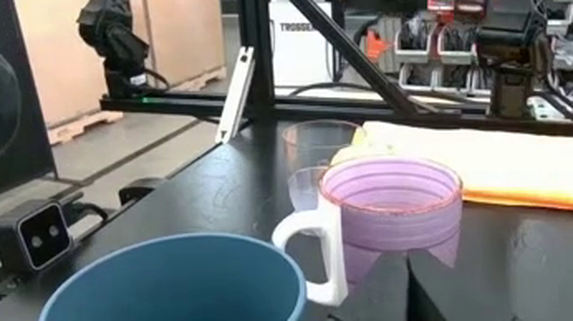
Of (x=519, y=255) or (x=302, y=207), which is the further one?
(x=302, y=207)

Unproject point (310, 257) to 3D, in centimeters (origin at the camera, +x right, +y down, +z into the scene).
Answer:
(2.0, 7.8, 43.2)

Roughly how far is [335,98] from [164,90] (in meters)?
0.291

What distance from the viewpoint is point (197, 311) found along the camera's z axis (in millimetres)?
225

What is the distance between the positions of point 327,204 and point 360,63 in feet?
1.532

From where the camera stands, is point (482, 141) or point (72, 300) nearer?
point (72, 300)

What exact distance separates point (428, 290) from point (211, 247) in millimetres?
150

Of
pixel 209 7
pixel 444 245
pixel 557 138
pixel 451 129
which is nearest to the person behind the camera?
pixel 444 245

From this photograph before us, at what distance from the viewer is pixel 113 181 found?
8.954 feet

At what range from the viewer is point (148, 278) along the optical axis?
0.217 metres

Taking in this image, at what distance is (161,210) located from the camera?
0.527 m

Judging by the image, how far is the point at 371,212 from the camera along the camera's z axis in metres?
0.281

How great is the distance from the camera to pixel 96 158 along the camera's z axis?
3.041 meters

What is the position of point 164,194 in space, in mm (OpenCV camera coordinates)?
(-122, 35, 564)

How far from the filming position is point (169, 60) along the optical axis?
12.465ft

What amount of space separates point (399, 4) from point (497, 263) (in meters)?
0.227

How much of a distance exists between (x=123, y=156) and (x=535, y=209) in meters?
2.806

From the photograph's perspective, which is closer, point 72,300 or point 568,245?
point 72,300

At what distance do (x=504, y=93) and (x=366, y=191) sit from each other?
1.397 feet

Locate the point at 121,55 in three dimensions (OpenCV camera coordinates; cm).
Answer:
(-24.8, -15.9, 85.9)

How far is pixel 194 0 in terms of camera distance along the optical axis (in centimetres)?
385.6

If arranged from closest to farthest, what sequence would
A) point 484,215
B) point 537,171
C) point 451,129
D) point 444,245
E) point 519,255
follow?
point 444,245 → point 519,255 → point 484,215 → point 537,171 → point 451,129

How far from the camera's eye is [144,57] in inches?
34.75
